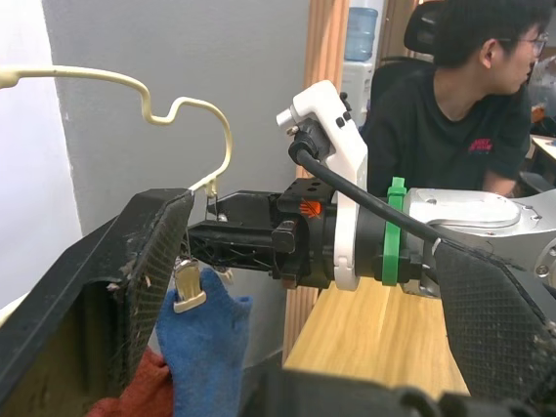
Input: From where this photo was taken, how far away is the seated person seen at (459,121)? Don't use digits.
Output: Ninety centimetres.
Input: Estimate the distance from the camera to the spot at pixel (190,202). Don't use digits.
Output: Ten centimetres.
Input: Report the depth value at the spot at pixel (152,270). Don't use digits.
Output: Seven centimetres.
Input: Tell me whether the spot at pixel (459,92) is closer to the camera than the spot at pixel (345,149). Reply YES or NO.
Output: NO.
